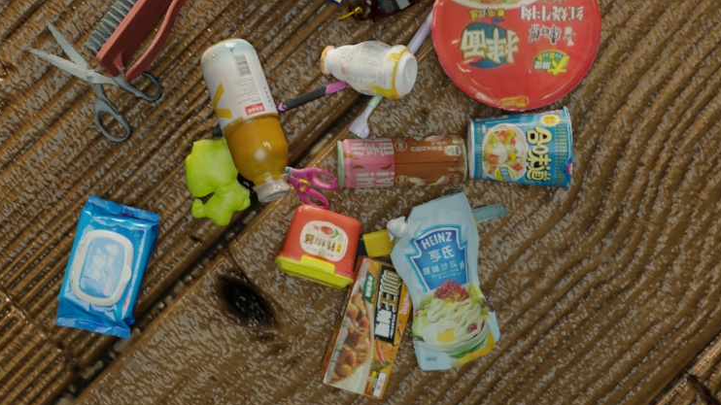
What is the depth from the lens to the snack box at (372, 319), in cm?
104.2
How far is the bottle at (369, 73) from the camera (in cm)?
103.1
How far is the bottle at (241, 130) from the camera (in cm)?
101.7
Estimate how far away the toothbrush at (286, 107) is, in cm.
106.3
